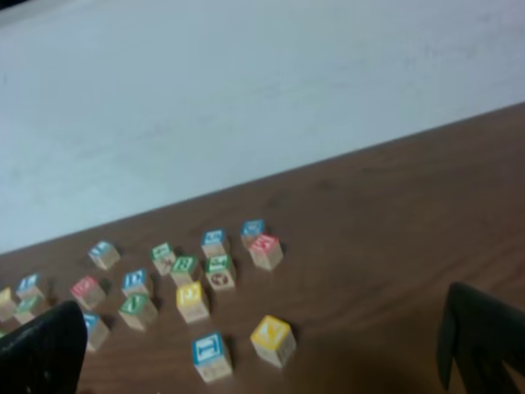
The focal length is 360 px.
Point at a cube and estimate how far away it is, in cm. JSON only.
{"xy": [209, 351], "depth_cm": 34.4}
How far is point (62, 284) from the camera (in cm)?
55.8
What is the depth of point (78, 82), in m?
0.553
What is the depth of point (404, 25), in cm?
55.7
